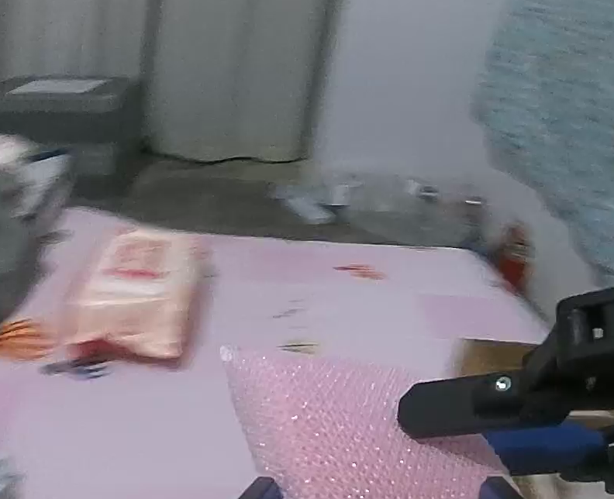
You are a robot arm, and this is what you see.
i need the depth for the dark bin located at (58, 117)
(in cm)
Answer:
178.7 cm
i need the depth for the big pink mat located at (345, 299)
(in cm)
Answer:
66.9 cm
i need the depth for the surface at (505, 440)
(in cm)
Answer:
19.1 cm
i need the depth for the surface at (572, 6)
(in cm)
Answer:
158.0 cm
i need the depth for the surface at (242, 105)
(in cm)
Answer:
243.7 cm
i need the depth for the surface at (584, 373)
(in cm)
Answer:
12.2 cm
